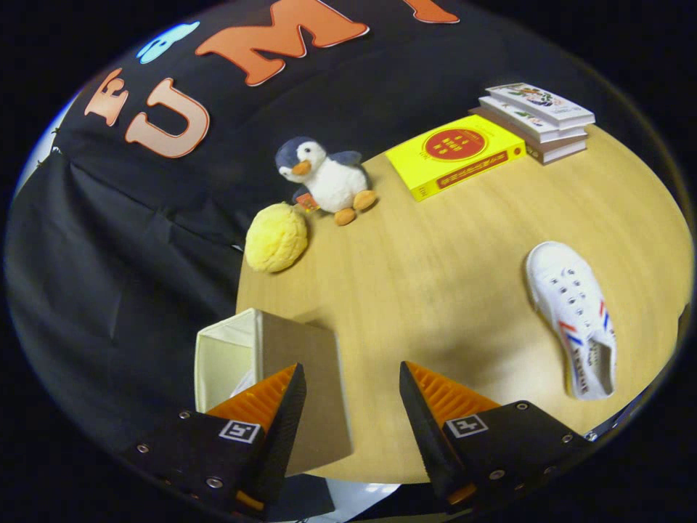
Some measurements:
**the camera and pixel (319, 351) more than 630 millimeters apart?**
No

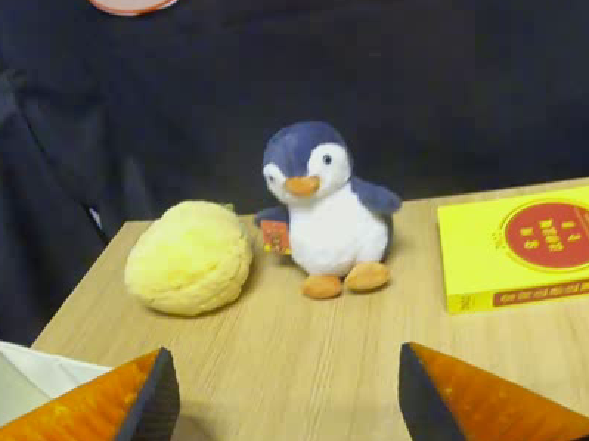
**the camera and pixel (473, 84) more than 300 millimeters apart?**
Yes

